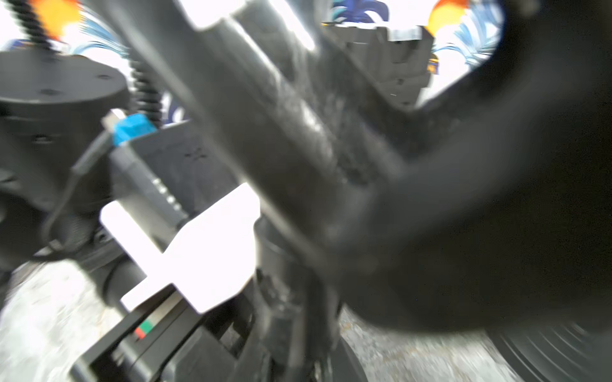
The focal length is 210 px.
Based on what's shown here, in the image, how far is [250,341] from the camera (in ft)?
0.207

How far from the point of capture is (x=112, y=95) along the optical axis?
0.102 m

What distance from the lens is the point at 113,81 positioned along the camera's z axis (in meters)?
0.109

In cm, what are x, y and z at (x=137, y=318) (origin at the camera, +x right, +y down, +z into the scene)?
(-7.0, 5.4, 9.5)

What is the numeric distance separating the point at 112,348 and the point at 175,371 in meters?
0.027

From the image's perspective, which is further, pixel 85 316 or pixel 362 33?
pixel 362 33

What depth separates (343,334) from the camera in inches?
2.72

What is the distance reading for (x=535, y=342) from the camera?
6.41 inches

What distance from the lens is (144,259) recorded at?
72 millimetres

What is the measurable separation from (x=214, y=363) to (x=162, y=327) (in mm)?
28

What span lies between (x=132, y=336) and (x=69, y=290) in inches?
7.21

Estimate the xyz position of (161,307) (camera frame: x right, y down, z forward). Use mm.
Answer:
(-63, 53, 100)

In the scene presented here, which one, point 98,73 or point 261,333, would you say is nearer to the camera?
point 261,333

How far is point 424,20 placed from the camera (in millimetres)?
481

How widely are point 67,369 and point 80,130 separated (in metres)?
0.174

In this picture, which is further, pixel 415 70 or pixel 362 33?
pixel 415 70

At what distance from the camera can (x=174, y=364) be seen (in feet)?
0.290

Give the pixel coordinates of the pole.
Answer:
(284, 281)
